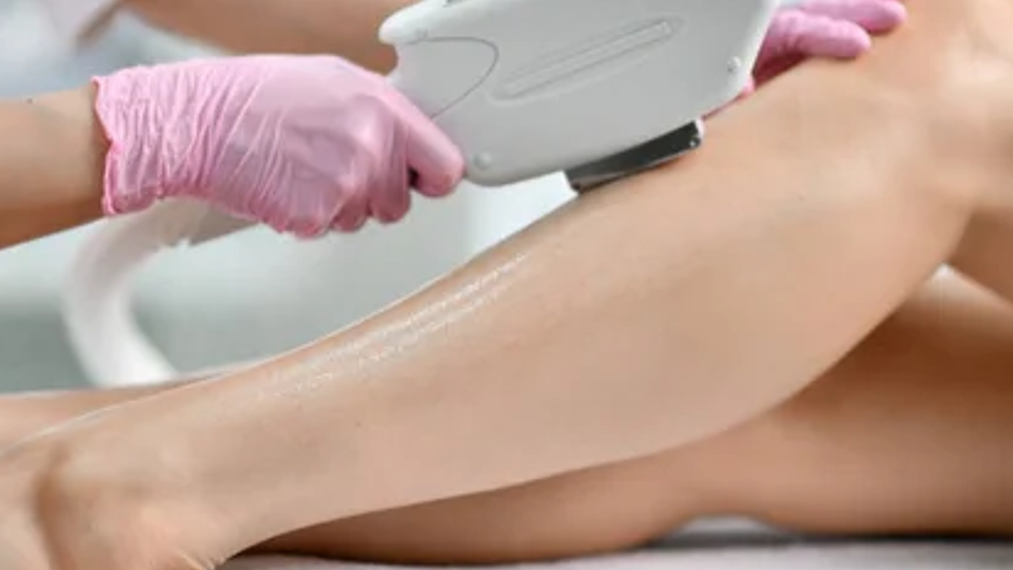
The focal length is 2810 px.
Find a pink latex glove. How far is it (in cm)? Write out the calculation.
Position in the image: (271, 143)
Endpoints: (99, 119), (463, 163)
Span in the image = √((463 - 99)² + (163 - 119)²) = 367 px
True span ≈ 15.1 cm
Distance from the camera = focal length · true span / span in the image = 2810 · 15.1 / 367 = 115.6 cm
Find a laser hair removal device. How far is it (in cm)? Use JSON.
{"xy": [512, 92], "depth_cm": 114.7}
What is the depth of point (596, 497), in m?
1.199
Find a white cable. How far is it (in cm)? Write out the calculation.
Position in the image: (111, 288)
Endpoints: (84, 372), (175, 202)
Span in the image = √((175 - 84)² + (372 - 202)²) = 193 px
True span ≈ 9.2 cm
Distance from the camera = focal length · true span / span in the image = 2810 · 9.2 / 193 = 133.9 cm
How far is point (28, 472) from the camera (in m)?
1.093
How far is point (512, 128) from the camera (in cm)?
115.3
